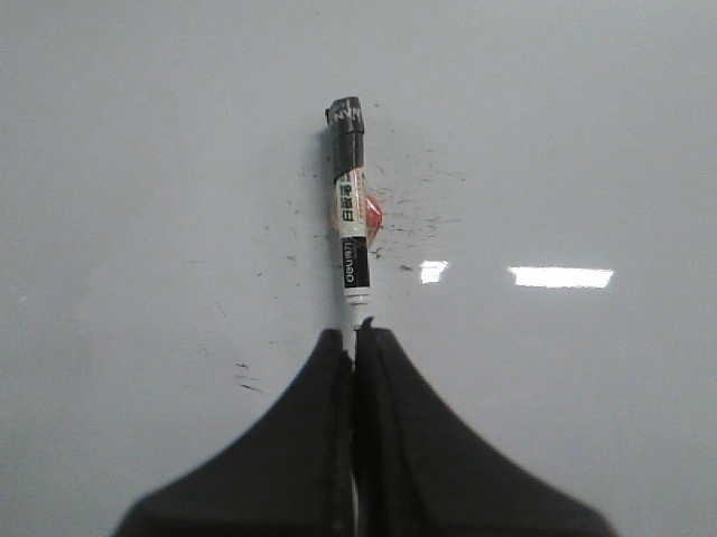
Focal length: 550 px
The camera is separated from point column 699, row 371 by 0.313 m.
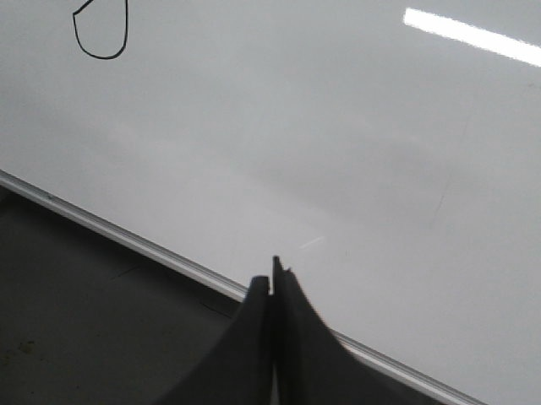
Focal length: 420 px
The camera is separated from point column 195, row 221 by 0.401 m.
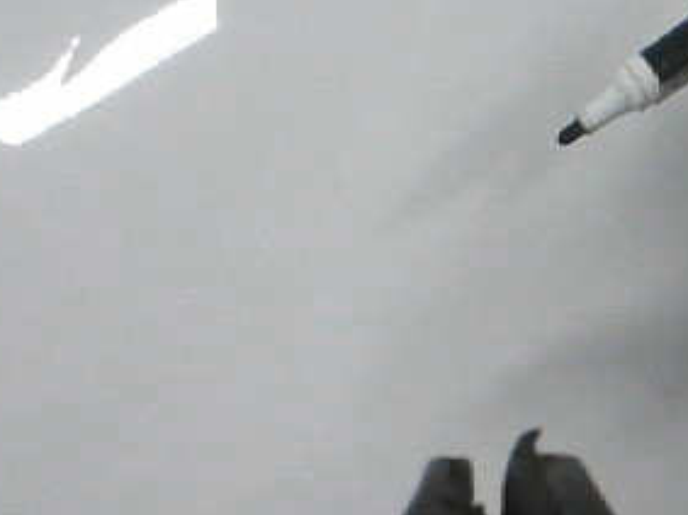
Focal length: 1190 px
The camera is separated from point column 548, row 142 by 0.422 m.
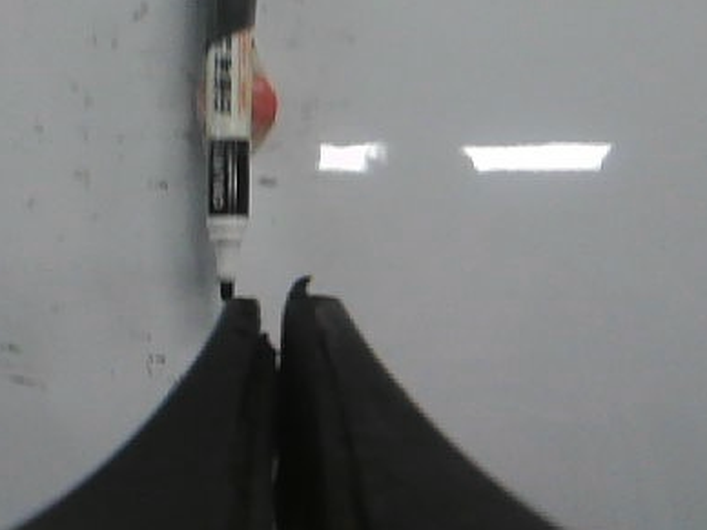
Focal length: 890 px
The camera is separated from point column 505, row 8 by 0.336 m.
